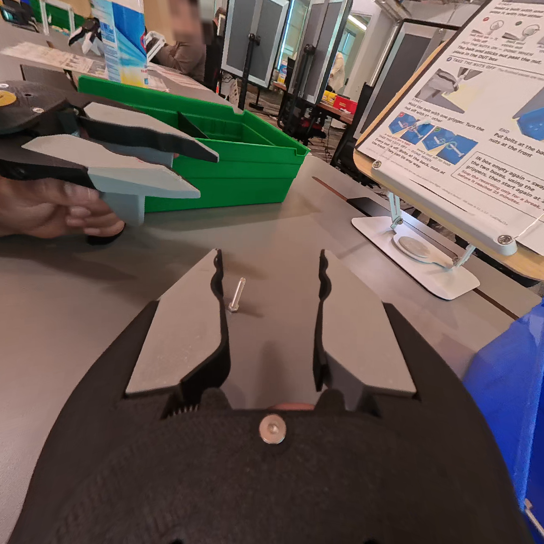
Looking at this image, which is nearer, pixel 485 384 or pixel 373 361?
pixel 373 361

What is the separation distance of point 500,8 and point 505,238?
13.23 inches

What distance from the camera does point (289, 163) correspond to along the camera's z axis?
0.37 metres

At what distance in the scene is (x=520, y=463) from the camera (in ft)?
0.31

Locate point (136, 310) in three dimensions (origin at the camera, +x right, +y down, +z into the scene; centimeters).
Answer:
(-12.0, 3.4, 20.3)

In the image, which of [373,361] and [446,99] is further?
[446,99]

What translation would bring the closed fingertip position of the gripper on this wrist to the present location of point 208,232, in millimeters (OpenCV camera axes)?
(-87, -40, 160)

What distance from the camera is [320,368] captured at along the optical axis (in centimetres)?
7.4

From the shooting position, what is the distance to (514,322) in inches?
9.92

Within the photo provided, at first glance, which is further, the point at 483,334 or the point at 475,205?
the point at 483,334

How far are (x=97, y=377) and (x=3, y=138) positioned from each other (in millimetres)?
175

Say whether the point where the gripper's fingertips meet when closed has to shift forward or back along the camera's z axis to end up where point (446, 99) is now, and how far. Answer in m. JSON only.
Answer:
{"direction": "forward", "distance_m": 0.178}

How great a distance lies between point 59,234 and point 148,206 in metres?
0.10

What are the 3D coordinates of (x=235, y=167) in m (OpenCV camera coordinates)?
(-0.051, -0.145, 0.319)

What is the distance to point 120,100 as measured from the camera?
35.7 centimetres

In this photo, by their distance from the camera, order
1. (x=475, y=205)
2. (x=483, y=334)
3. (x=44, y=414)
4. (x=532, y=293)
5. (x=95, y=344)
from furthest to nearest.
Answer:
(x=532, y=293)
(x=483, y=334)
(x=475, y=205)
(x=95, y=344)
(x=44, y=414)

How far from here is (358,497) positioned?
0.134ft

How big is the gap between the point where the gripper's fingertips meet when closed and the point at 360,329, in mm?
87

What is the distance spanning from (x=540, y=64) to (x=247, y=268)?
1.434ft

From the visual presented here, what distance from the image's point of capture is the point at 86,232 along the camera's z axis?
216mm

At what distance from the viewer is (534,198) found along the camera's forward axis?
261 millimetres

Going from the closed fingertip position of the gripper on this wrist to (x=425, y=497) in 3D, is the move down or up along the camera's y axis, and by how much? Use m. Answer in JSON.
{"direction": "down", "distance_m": 0.054}

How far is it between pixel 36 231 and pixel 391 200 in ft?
1.59

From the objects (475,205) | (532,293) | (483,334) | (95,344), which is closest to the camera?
(95,344)

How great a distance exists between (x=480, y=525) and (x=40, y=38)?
165.9cm

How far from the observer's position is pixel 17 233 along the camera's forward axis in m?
0.21

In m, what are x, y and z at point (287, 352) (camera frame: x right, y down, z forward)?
(0.015, 0.076, 0.215)
